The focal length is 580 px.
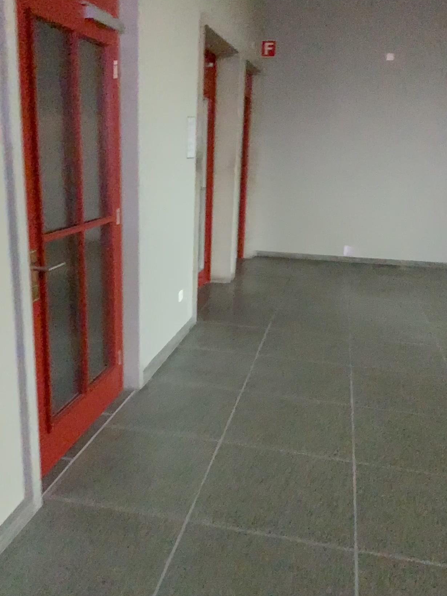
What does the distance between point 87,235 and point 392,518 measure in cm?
203

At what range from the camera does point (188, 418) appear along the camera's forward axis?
130 inches

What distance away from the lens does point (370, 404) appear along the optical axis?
11.7 ft

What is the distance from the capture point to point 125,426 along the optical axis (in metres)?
3.18

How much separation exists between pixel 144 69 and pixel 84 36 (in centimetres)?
79

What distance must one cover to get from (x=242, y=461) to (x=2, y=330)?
137 cm

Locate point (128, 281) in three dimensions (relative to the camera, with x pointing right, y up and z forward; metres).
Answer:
(-0.57, 0.10, 3.43)

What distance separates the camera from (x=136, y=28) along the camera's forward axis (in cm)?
317

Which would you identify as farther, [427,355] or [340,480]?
[427,355]

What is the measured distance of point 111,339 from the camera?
3421 mm

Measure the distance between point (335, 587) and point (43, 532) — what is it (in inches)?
44.8

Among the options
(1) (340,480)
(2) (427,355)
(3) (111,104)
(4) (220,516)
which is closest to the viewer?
(4) (220,516)

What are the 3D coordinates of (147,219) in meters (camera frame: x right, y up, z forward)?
(-0.49, 0.50, 3.66)

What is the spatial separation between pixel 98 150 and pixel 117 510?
1833 mm

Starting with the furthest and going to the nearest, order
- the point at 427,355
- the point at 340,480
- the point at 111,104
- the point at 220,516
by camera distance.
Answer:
the point at 427,355
the point at 111,104
the point at 340,480
the point at 220,516

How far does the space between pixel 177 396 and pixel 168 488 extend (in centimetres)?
100

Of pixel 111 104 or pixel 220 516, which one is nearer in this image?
pixel 220 516

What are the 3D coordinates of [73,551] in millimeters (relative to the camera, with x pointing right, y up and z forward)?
(-569, -962, 2183)

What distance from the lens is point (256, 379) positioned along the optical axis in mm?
3873

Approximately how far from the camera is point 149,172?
3683 mm

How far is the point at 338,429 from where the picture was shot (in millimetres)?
3242

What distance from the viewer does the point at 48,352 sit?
2.76 m
